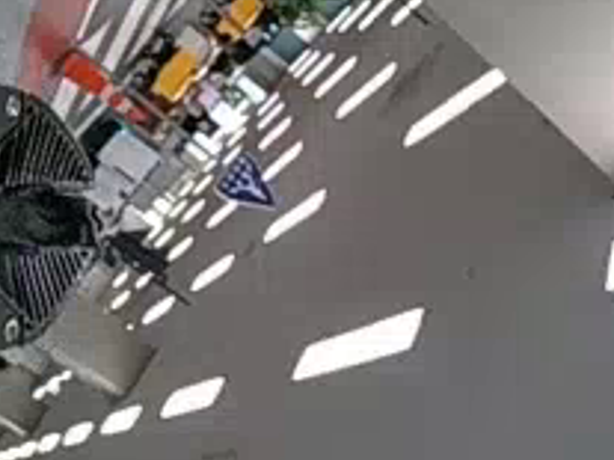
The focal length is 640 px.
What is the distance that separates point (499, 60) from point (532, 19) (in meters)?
0.219

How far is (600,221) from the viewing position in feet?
9.061

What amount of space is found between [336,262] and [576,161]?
1.999m

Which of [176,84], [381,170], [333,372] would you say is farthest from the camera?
[176,84]

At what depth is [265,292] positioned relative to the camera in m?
5.554

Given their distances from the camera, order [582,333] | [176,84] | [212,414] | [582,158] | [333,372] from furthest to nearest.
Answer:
[176,84] → [212,414] → [333,372] → [582,158] → [582,333]

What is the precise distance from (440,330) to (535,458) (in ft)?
3.372

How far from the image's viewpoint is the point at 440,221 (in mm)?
3948

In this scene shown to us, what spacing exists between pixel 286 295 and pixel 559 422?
3111 mm

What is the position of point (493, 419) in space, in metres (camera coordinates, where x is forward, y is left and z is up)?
(2.457, -0.706, -0.720)

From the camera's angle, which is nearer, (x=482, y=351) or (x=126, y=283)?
(x=482, y=351)

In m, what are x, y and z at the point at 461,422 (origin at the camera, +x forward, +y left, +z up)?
(2.588, -0.614, -0.770)

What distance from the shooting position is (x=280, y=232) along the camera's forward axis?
20.505 ft

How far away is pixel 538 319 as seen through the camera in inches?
103.88

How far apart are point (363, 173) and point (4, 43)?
3059 millimetres

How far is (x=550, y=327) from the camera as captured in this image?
254.9cm

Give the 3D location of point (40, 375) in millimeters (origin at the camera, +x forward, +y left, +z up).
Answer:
(8552, 3588, -1957)

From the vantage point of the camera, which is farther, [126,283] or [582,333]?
[126,283]

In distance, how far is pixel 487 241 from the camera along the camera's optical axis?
336.9 cm

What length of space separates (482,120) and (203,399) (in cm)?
290.6

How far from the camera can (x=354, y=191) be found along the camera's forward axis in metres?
5.466

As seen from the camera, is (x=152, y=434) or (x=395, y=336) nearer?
(x=395, y=336)

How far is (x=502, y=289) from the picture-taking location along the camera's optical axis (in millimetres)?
2983
